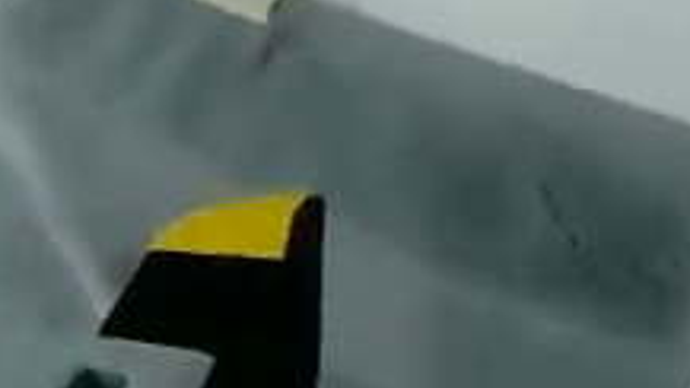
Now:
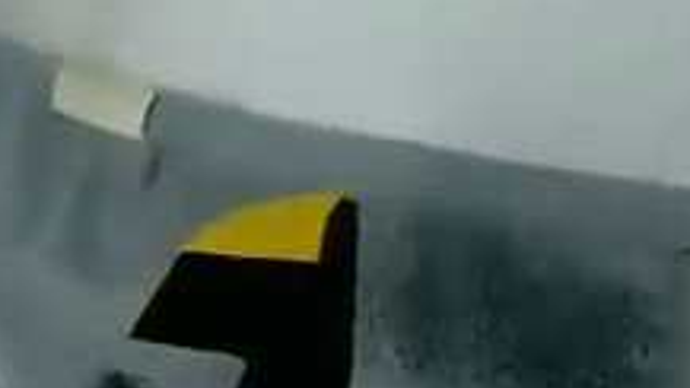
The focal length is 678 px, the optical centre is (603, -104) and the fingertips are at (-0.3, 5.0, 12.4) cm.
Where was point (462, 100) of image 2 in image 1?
[560, 42]
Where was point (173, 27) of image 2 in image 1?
out of view
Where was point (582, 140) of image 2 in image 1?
[649, 84]
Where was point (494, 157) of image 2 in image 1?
[572, 85]
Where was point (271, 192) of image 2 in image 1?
[372, 88]
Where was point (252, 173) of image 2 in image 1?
[360, 70]
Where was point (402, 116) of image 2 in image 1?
[503, 44]
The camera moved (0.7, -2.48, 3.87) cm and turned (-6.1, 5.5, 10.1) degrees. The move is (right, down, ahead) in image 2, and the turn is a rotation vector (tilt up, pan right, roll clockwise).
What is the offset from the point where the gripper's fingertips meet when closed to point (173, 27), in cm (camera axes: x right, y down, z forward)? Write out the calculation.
In image 1: out of view, so can't triangulate
Depth by eye ≈ 15.8 cm
Right of the camera ≈ -11.9 cm
Down from the camera ≈ 3.6 cm
Offset = (right, down, depth) - fingertips = (-11.9, 3.6, 15.8) - (-0.3, 5.0, 12.4) = (-11.6, -1.4, 3.4) cm
Would closing now pinch that exact spot? no
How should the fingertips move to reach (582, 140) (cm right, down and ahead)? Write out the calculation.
In image 1: (649, 84)
Lens distortion: small
With the camera's turn undone = (649, 84) rotated by (6.1, -5.5, -10.1) degrees = (609, 3)
Parallax in y = 3 - 140 = -137 px
Pixels from centre = 3 - (-104) = 107 px
Depth = (focal length * move down - pixels from centre * move ahead) / parallax = (678 * (-2.48) - 107 * 3.87) / (-137) = (-1681.44 - 414.09) / (-137) = -2095.53 / (-137) = 15.3 cm
Right of the camera ≈ -0.5 cm
Down from the camera ≈ 5.8 cm
Offset = (right, down, depth) - fingertips = (-0.5, 5.8, 15.3) - (-0.3, 5.0, 12.4) = (-0.2, 0.8, 2.9) cm
Would closing now pinch that exact spot? no
